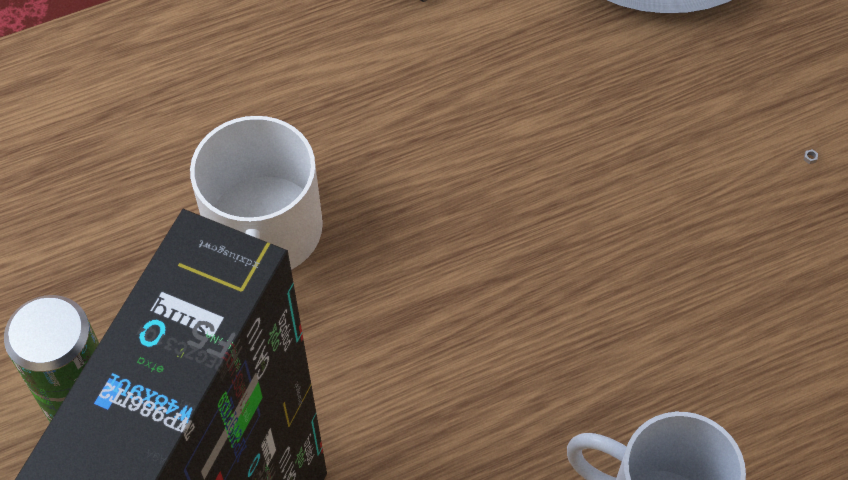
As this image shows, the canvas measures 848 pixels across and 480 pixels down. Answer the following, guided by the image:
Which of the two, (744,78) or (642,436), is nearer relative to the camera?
(642,436)

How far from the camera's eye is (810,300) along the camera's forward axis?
3.421 feet

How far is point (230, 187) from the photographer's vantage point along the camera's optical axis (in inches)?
42.77

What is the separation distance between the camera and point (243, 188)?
1.087 m

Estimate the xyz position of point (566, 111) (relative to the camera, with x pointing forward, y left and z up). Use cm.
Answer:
(112.6, -11.4, 10.2)

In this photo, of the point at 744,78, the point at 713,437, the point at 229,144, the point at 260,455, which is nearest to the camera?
the point at 260,455

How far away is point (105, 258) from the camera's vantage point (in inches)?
41.78

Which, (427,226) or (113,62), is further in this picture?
(113,62)

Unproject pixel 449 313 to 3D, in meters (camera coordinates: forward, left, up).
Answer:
(1.038, -0.019, -0.054)

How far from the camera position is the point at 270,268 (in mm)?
695

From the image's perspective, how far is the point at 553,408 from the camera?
1001 millimetres

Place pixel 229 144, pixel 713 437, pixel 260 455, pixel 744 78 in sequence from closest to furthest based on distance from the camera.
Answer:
pixel 260 455 < pixel 713 437 < pixel 229 144 < pixel 744 78

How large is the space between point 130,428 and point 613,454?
354 mm

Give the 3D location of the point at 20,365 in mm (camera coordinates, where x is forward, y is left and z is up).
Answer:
(875, 250, -78)

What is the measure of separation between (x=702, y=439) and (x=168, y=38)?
55.0 cm

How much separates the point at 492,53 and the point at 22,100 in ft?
1.249

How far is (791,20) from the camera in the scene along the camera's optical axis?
1.171 m

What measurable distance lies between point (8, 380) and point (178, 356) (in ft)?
1.275

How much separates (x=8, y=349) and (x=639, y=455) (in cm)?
41.1

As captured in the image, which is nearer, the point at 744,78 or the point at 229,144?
the point at 229,144

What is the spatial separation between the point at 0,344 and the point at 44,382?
0.155m

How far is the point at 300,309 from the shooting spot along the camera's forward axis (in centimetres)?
104.0

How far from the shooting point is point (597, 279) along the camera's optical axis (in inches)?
41.40
